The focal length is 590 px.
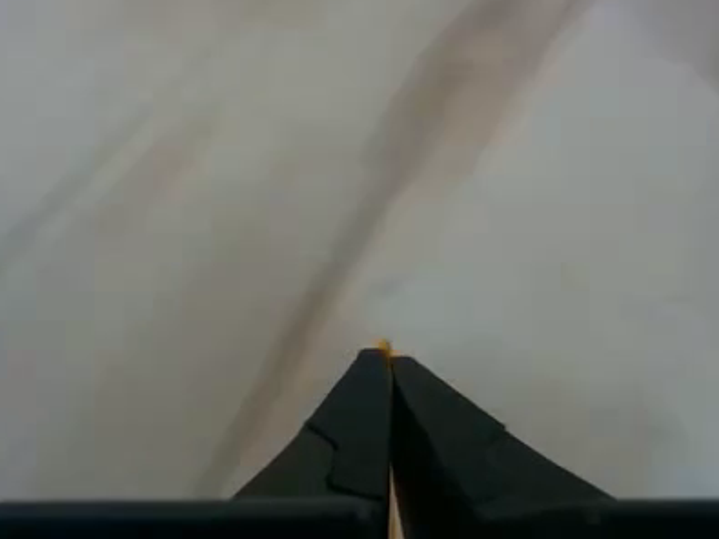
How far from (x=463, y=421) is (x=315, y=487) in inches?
1.01

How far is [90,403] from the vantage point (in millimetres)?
109

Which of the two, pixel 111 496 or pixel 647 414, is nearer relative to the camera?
pixel 111 496

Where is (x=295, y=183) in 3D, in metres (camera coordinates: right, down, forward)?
(-0.013, -0.018, 0.121)

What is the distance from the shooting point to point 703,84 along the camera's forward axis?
0.140 m

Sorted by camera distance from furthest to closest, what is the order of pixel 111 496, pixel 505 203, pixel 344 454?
1. pixel 505 203
2. pixel 111 496
3. pixel 344 454

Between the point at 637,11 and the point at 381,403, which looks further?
the point at 637,11

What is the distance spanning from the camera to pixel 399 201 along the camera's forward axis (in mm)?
124

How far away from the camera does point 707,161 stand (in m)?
0.138

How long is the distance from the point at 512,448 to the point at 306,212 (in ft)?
0.218

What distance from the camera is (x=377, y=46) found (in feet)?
0.416

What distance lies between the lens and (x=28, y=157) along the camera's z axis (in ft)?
0.366

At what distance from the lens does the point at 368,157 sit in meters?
0.124

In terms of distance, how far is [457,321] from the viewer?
12.4cm

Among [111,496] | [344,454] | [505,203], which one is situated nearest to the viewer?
[344,454]

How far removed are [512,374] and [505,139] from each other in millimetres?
50

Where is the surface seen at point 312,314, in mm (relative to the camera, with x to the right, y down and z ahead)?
(-10, 9, 118)

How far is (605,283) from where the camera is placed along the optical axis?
0.130 m

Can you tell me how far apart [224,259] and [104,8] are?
57mm

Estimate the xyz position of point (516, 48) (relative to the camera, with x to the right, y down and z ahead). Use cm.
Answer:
(3.5, -4.9, 13.2)

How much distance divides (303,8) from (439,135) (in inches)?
1.56

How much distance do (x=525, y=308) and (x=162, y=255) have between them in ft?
0.247

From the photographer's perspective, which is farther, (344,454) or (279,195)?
(279,195)
